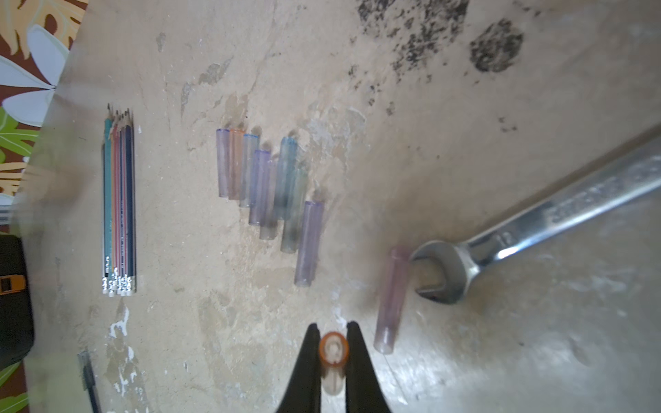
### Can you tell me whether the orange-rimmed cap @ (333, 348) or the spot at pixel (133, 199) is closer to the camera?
The orange-rimmed cap @ (333, 348)

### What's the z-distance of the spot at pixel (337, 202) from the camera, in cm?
13.2 centimeters

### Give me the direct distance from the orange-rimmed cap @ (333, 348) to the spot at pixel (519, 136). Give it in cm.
10.4 centimeters

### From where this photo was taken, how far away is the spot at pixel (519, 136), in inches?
3.6 inches

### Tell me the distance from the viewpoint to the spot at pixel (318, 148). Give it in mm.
138 millimeters

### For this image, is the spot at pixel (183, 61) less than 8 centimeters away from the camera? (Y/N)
N

